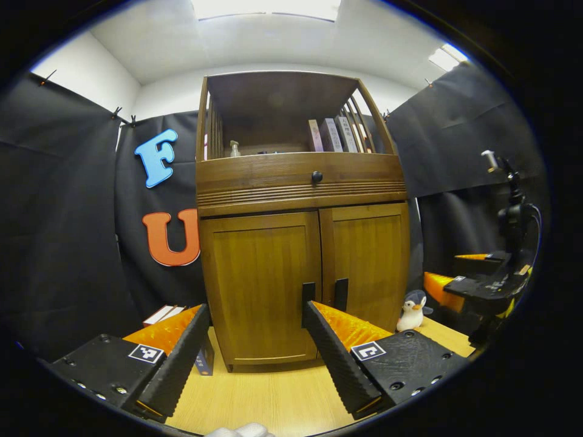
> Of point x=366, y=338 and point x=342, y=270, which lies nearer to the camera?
Point x=366, y=338
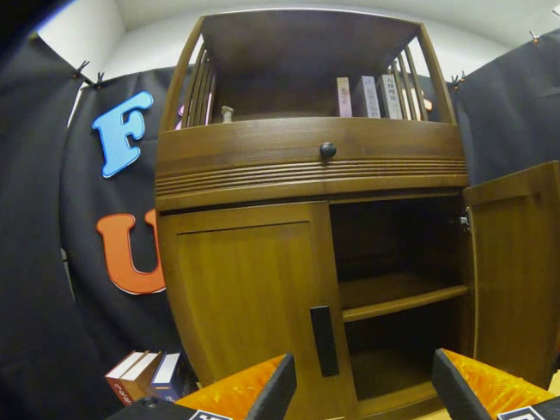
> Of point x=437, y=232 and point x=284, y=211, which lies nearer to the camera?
Point x=284, y=211
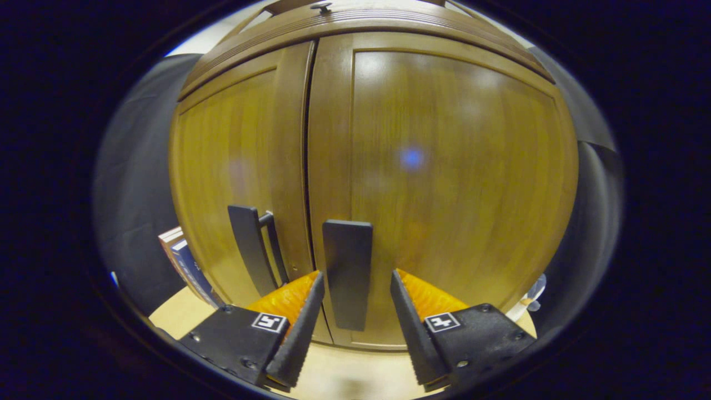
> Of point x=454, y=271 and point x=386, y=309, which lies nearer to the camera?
Point x=454, y=271
